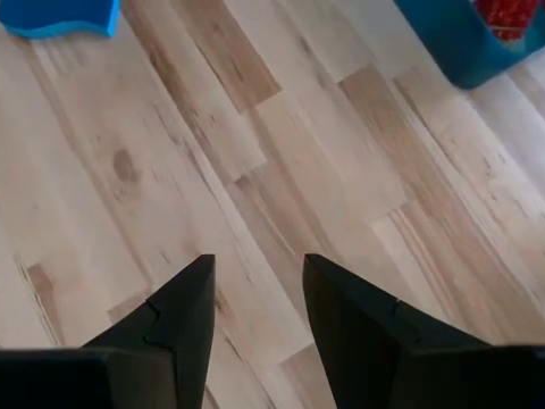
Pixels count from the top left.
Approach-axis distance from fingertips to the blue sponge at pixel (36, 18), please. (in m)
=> Close to 0.274 metres.
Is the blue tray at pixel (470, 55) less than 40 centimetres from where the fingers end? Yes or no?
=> yes
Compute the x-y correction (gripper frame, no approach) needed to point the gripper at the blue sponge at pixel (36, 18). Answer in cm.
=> Shift 18.8 centimetres left and 9.7 centimetres up.
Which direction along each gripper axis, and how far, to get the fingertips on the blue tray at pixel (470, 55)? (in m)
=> Shift 0.175 metres right, 0.064 metres up and 0.208 metres forward.
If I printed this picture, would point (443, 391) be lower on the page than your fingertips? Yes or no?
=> Yes.
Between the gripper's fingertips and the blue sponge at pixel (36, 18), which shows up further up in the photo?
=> The blue sponge at pixel (36, 18) is further up in the photo.
